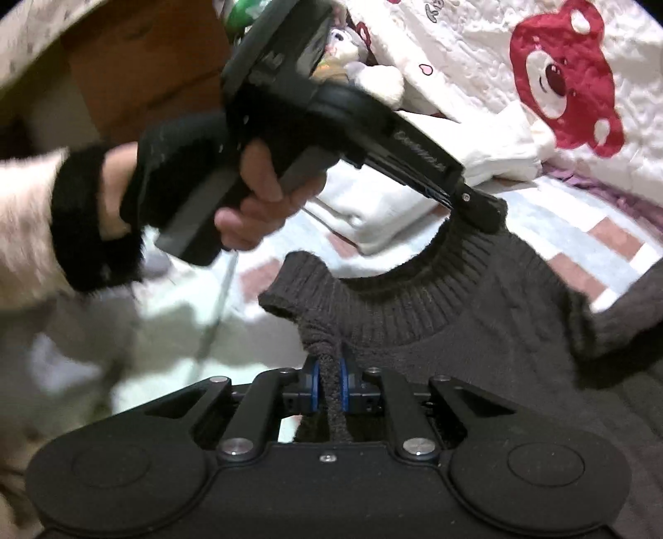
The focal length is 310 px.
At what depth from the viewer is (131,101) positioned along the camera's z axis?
474mm

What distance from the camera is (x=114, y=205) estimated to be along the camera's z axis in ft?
0.531

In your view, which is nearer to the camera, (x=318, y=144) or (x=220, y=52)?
(x=318, y=144)

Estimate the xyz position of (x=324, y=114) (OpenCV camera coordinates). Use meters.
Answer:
(0.000, -0.071, 0.112)

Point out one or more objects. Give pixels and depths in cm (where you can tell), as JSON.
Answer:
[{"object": "dark sweater", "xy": [477, 315]}, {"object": "brown wooden panel", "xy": [137, 71], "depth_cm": 43.8}]

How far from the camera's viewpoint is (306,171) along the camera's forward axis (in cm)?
15.1

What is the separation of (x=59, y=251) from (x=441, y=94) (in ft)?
2.312

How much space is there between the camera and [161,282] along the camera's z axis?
0.423 meters

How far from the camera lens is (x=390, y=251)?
1.123 feet

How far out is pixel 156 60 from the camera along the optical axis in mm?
444

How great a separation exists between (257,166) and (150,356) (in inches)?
10.87

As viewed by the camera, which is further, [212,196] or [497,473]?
[212,196]

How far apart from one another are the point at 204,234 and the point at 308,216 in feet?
0.963

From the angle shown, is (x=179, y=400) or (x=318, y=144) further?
(x=318, y=144)

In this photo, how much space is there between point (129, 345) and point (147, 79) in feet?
1.789

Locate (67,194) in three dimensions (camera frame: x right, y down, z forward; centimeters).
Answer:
(-16.3, -6.0, 13.9)

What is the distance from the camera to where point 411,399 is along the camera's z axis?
78 mm

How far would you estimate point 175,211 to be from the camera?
161 millimetres
